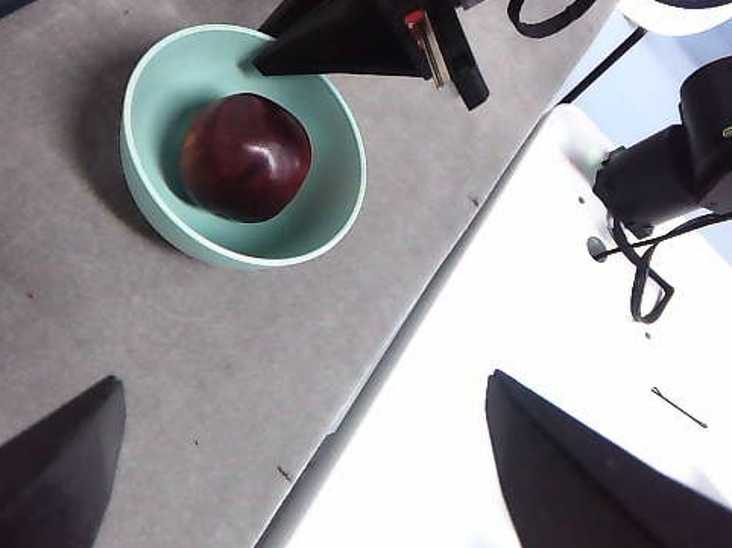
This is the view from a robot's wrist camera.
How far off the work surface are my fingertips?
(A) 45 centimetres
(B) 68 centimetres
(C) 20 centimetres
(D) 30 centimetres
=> C
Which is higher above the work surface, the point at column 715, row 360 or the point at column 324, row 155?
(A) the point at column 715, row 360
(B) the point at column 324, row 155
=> B
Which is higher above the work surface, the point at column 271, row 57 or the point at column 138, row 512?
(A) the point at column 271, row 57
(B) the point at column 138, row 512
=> A
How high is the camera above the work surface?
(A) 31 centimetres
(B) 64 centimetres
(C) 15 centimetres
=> A
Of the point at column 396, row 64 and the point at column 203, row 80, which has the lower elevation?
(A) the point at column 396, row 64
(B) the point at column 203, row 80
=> B
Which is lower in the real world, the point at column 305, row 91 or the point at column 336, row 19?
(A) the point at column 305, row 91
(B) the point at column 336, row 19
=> A
